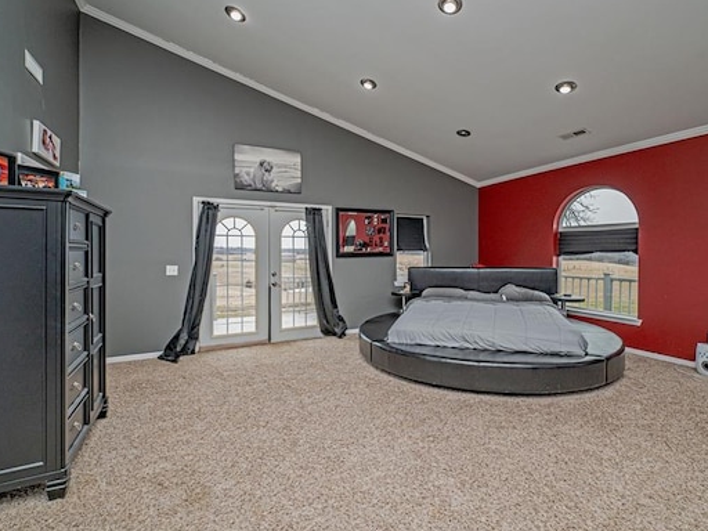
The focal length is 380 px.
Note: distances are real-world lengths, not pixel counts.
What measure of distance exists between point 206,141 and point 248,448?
4.00 meters

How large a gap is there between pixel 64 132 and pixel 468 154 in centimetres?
509

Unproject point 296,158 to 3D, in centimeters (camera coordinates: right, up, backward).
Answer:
(-82, 157, -560)

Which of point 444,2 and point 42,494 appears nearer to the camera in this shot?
point 42,494

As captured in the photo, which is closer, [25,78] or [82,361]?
[82,361]

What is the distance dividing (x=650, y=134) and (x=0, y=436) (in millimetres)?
6100

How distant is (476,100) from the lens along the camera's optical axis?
4.32 meters

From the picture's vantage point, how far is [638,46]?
2937 millimetres

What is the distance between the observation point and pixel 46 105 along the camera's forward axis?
3.55 m

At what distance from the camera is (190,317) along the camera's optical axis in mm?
4955

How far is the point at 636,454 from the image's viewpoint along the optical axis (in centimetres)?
232

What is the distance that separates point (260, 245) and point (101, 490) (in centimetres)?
356

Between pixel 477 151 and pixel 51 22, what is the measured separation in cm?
512

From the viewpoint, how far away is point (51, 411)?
201 cm

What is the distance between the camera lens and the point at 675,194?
164 inches

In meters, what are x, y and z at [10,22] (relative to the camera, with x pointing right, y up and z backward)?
(-2.41, 1.72, -2.82)

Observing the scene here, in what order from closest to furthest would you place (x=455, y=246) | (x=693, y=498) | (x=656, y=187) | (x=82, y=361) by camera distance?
(x=693, y=498)
(x=82, y=361)
(x=656, y=187)
(x=455, y=246)

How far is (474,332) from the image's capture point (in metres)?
3.67

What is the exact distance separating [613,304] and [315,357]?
411 cm

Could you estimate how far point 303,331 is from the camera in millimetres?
5731

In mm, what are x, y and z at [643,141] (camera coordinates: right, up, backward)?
(3550, 1515, -4401)

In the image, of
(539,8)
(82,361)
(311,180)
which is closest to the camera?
(82,361)

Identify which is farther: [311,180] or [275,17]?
[311,180]
